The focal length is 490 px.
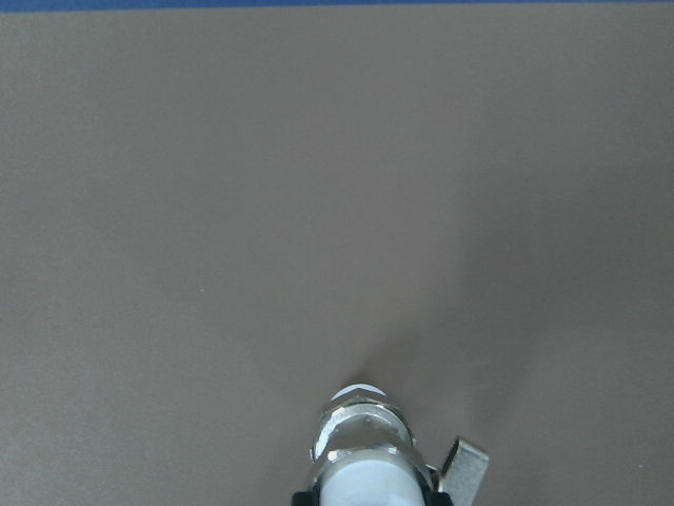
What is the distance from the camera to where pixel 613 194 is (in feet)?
0.773

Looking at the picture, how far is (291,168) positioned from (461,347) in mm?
120

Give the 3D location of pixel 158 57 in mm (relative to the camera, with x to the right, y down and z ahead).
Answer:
(-84, -94, 231)

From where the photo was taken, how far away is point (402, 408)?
9.47 inches

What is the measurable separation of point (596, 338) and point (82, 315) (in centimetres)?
25.2

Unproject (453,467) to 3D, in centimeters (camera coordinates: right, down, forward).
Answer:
(5.7, 10.3, 23.8)

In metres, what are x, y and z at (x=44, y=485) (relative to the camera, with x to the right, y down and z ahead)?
(-0.146, 0.115, 0.243)

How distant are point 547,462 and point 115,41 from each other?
29.3cm

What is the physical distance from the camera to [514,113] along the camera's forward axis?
9.19 inches

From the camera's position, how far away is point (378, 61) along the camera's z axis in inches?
9.12

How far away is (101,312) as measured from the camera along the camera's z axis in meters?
0.238

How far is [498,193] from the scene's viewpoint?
23.6 cm

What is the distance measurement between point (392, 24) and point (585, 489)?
24.7 centimetres

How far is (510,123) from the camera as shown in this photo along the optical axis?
0.767 ft

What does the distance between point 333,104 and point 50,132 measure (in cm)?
13.6

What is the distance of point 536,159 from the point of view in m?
0.235

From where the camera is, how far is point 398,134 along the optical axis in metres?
0.234

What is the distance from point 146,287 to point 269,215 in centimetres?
6.9
